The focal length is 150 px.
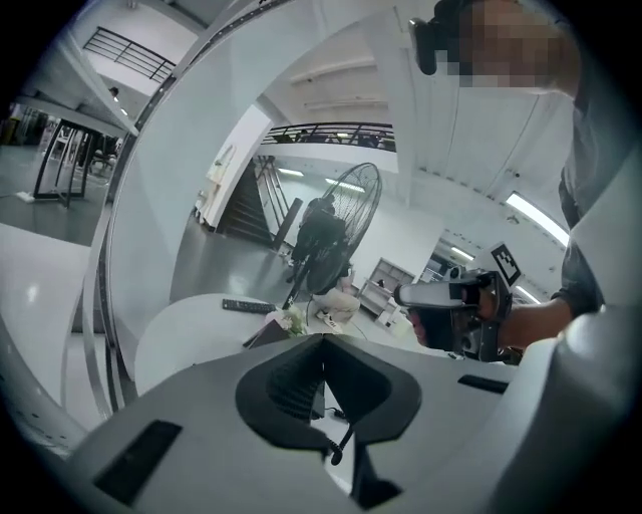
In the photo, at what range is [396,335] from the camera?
2.827m

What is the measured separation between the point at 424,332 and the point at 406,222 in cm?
365.0

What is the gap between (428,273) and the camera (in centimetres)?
437.4

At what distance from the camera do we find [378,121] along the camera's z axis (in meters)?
2.910

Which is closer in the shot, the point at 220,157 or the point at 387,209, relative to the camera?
the point at 220,157

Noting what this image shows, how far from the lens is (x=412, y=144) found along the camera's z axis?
4.980 feet

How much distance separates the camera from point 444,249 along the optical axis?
369.9 centimetres

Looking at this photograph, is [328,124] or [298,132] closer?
[328,124]

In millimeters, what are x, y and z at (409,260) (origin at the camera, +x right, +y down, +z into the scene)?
(1984, 65, 3060)

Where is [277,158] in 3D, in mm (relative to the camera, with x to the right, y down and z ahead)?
(-1315, -3087, 4114)

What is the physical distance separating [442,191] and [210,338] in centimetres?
335.0

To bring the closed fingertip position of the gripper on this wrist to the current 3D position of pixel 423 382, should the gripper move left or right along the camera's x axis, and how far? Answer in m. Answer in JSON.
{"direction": "right", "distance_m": 0.032}

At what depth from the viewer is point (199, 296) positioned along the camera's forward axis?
0.364 metres

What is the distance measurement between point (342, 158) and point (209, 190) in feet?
8.577

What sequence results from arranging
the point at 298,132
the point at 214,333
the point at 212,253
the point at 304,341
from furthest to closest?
the point at 298,132
the point at 212,253
the point at 214,333
the point at 304,341

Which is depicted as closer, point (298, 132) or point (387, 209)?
point (387, 209)

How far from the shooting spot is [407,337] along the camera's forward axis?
2.831 metres

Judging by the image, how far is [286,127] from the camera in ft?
14.047

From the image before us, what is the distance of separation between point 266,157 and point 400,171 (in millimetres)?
4143

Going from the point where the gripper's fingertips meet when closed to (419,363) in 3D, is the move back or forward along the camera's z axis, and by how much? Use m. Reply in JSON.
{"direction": "back", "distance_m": 0.057}

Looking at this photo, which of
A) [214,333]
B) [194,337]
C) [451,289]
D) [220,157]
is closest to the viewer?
[451,289]

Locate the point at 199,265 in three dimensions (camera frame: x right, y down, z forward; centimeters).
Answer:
(-139.0, 9.2, 147.6)

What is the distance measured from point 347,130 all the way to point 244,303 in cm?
441.4

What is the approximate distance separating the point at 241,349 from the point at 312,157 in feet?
12.725

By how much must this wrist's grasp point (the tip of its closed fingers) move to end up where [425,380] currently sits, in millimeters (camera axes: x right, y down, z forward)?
(33, -6, -69)

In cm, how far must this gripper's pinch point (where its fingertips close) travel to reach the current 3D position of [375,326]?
328.2

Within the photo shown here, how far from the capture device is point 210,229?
211.7 centimetres
